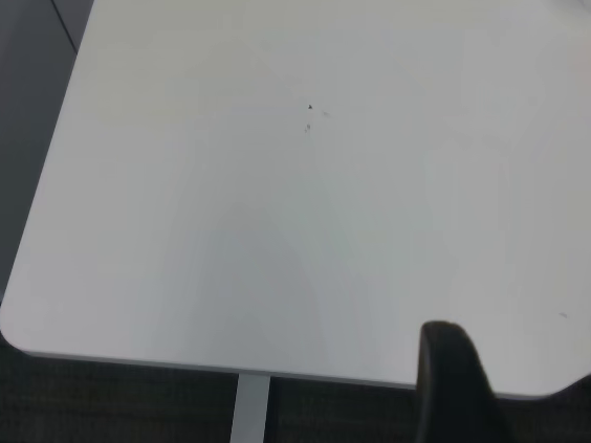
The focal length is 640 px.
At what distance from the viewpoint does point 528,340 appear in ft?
1.558

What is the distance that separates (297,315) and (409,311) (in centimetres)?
8.5

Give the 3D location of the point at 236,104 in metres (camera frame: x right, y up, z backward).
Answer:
(-0.053, 0.105, -0.572)

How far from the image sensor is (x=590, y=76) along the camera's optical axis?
0.570 m

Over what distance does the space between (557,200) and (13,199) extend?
2.853 feet

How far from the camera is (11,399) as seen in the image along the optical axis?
132.6cm

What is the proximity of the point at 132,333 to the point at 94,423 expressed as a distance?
91.5cm

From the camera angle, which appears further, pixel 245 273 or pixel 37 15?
pixel 37 15

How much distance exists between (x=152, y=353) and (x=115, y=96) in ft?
0.781

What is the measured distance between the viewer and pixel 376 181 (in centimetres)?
53.5

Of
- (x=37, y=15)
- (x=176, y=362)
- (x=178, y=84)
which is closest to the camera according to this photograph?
(x=176, y=362)

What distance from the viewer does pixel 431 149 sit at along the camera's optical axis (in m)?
0.546

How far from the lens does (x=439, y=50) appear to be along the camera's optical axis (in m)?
0.588

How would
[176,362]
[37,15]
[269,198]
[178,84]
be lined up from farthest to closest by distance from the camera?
[37,15], [178,84], [269,198], [176,362]

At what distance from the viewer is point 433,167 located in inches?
21.20

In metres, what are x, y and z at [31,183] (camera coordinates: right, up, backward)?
(-0.449, 0.065, -1.112)

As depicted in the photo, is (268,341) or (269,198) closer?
(268,341)

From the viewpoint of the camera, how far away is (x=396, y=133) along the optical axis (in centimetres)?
55.3

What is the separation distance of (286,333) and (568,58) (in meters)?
0.356

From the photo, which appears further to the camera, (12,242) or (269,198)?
(12,242)

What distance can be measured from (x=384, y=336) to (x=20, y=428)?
1.077 metres

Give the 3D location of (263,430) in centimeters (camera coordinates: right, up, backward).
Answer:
(-6.2, -40.7, -125.1)

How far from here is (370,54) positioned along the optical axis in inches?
23.19
